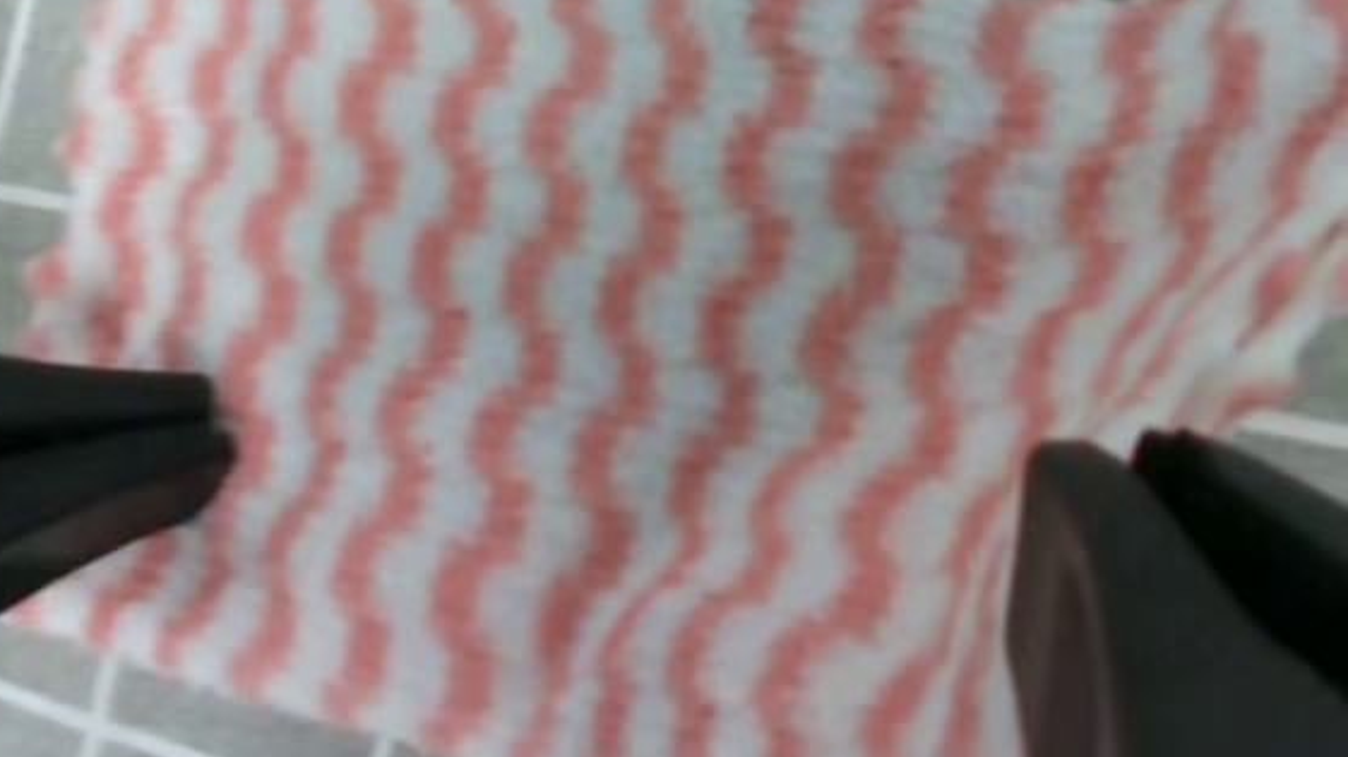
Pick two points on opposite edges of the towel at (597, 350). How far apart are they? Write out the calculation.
Real size ≈ 17.0 cm
Opposite edges: (57, 358), (1302, 340)
Size in pixels = √((1302 − 57)² + (358 − 340)²) = 1245 px
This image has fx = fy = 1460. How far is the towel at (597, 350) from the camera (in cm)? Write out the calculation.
Depth = focal length × real size ÷ size in pixels = 1460 × 17.0 ÷ 1245 = 19.9 cm
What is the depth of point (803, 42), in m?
0.19
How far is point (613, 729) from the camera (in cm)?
18.0
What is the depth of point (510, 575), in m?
0.19
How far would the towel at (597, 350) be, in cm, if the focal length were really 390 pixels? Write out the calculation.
Depth = focal length × real size ÷ size in pixels = 390 × 17.0 ÷ 1245 = 5.3 cm
